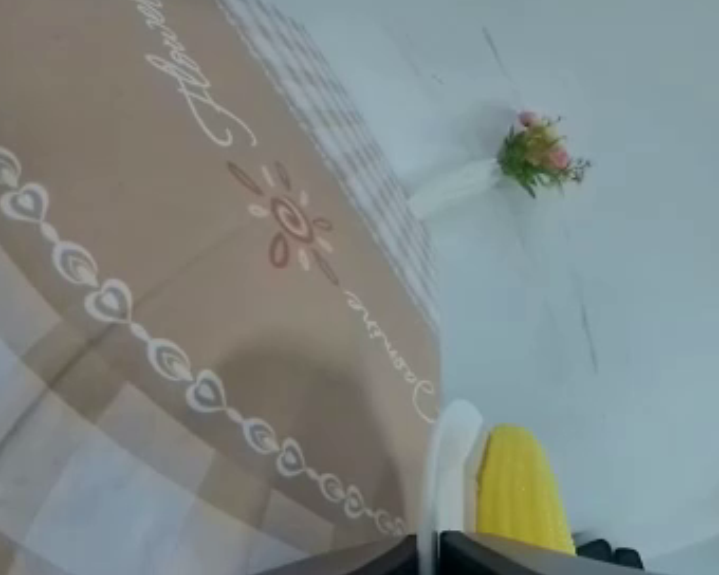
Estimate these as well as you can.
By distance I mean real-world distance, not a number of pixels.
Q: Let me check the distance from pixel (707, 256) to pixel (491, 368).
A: 74.7 cm
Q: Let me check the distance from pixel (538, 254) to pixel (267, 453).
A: 80.2 cm
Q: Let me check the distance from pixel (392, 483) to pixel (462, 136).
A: 71.0 cm
